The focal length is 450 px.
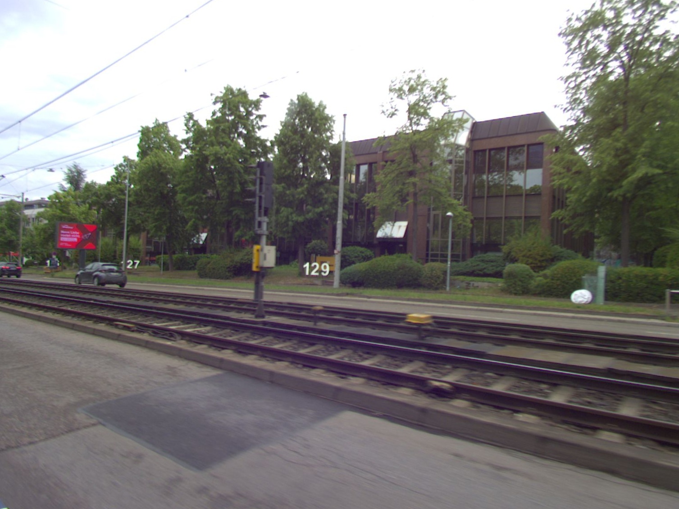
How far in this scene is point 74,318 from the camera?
10569 mm

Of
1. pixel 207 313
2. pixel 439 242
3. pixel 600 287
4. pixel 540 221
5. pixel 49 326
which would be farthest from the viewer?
pixel 439 242

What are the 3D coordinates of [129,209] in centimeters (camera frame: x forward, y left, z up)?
(4705, 2255, 472)

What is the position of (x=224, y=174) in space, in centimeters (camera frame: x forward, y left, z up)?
(3503, 912, 613)

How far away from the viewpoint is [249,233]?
3519 centimetres

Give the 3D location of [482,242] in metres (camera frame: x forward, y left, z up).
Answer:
(31.67, -9.90, 0.83)

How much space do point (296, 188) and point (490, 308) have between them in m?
19.0

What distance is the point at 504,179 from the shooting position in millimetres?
30772

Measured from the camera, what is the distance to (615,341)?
8.41m

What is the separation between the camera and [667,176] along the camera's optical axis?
1982 centimetres

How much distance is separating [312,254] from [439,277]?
15807 mm

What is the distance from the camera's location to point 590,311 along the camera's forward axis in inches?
620

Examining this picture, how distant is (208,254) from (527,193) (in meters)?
30.6

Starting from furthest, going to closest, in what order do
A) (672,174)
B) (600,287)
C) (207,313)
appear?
(672,174), (600,287), (207,313)

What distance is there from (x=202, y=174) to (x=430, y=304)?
24302 millimetres

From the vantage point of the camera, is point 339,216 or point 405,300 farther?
point 339,216

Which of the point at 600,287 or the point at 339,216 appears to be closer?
the point at 600,287

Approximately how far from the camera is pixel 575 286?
2021cm

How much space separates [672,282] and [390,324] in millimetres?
13760

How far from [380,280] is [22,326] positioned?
63.3 ft

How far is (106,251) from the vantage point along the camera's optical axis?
63.1 meters

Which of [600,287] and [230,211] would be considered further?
[230,211]

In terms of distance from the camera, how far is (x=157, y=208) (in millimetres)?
40216
